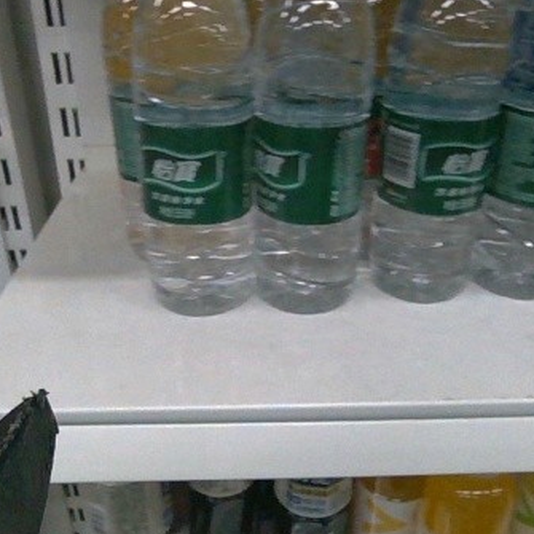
How far ahead of the fingertips, in the direction they point, is the green label seen at (310,168)?
a. 240 millimeters
b. 926 millimeters
c. 471 millimeters
-> a. 240 millimeters
